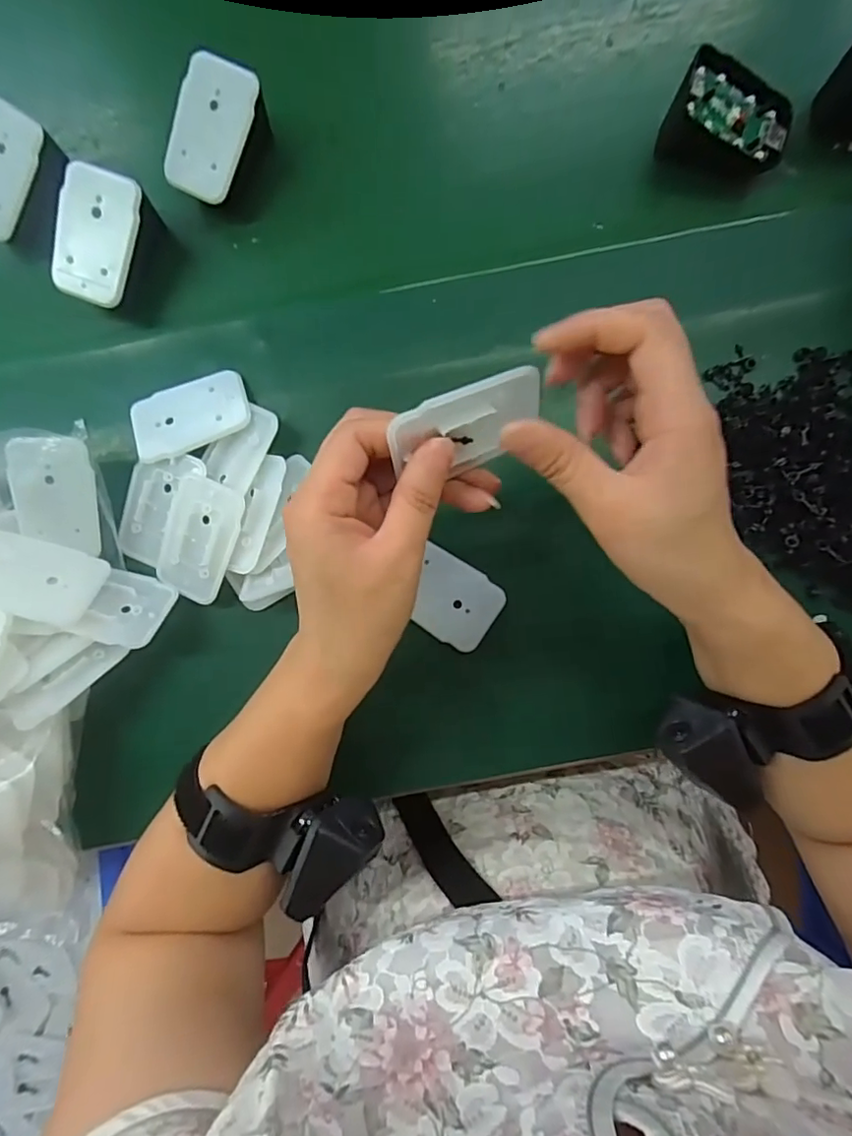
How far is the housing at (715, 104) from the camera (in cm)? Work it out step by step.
Opposite edges: (714, 47), (659, 161)
True size: about 7.4 cm
Apparent size = sqrt((714 - 659)^2 + (161 - 47)^2) = 127 px
Focal length: about 560 px
Distance = focal length * true size / apparent size = 560 * 7.4 / 127 = 32.6 cm
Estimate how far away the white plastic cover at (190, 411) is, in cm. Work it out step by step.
Opposite edges: (133, 437), (248, 399)
True size: about 7.0 cm
Apparent size = sqrt((248 - 133)^2 + (437 - 399)^2) = 121 px
Distance = focal length * true size / apparent size = 560 * 7.0 / 121 = 32.4 cm
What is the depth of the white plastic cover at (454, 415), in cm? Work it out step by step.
Opposite edges: (389, 455), (539, 401)
True size: about 6.8 cm
Apparent size = sqrt((539 - 389)^2 + (455 - 401)^2) = 159 px
Distance = focal length * true size / apparent size = 560 * 6.8 / 159 = 23.9 cm
